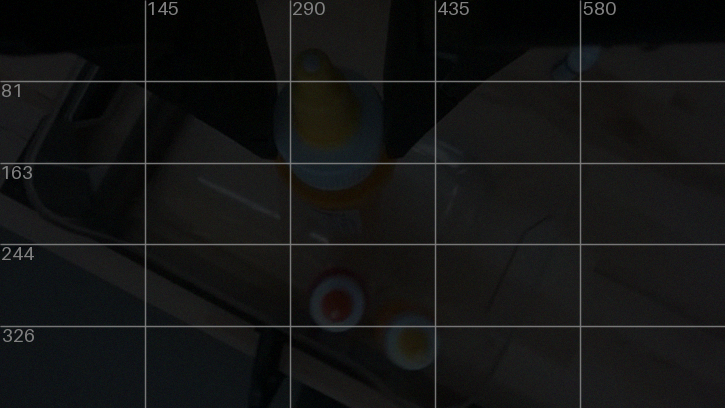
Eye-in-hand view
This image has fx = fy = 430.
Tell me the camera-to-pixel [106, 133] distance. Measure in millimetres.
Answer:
~313 millimeters.
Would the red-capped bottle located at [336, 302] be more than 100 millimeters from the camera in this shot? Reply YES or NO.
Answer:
YES.
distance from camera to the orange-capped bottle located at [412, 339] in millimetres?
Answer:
~208 millimeters.
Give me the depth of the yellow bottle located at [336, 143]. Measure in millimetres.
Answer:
~96 millimeters.
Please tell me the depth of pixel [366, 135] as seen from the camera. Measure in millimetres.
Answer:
~97 millimeters.
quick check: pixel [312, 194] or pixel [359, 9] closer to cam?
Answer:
Pixel [312, 194].
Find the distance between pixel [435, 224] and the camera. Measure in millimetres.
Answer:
~316 millimeters.
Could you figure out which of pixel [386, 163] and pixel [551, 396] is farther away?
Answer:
Pixel [551, 396].
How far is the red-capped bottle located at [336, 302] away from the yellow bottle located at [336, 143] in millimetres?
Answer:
~128 millimeters.
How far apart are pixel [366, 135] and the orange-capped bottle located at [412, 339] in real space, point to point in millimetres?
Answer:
~139 millimeters.
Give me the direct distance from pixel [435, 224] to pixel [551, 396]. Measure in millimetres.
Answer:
~151 millimeters.
